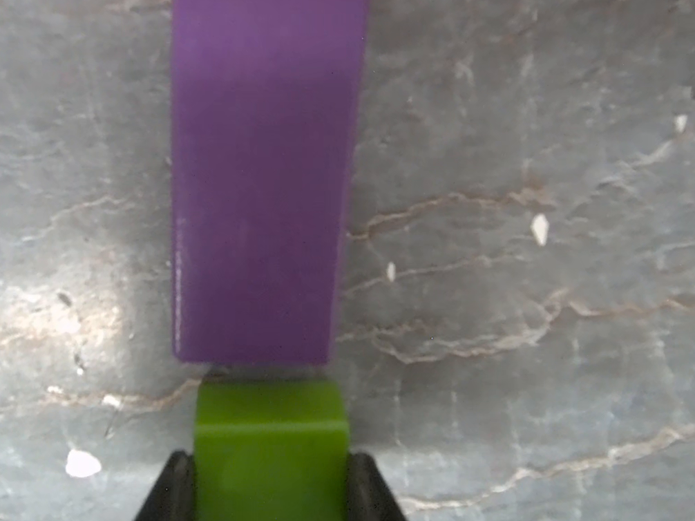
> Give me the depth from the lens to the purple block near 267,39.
70 millimetres.
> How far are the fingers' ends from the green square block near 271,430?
13 millimetres.
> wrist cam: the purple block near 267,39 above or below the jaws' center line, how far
Up by 78 millimetres.
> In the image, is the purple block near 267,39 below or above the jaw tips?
Above.
